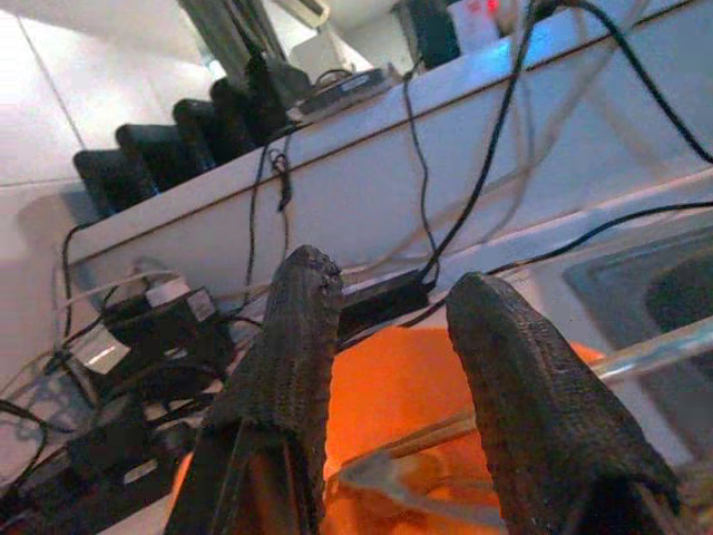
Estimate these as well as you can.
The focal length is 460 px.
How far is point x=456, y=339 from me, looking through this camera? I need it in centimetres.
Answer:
approximately 10.2 centimetres
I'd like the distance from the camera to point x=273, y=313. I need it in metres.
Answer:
approximately 0.081 metres
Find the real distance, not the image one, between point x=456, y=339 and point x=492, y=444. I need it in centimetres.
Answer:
approximately 2.8 centimetres
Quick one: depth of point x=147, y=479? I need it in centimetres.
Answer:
approximately 35.8 centimetres
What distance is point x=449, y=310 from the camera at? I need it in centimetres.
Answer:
approximately 10.7 centimetres
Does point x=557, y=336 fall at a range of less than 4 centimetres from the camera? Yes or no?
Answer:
no
